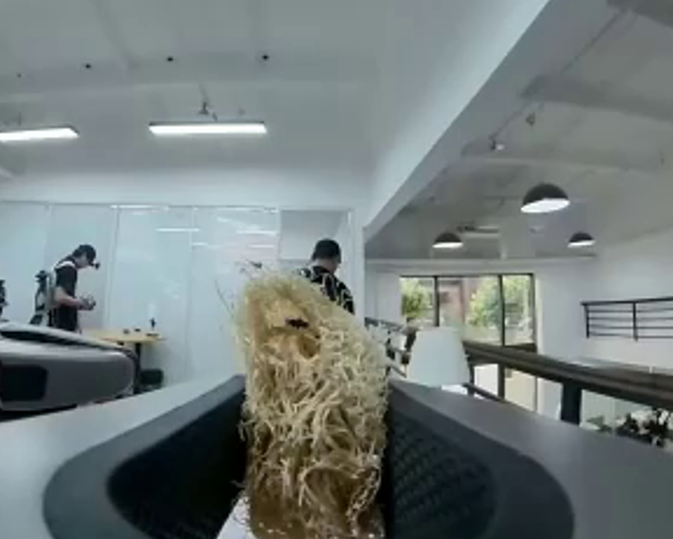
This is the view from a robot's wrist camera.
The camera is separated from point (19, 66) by 2.87 meters.
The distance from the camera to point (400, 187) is 2.91 meters.
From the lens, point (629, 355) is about 5.84 meters away.
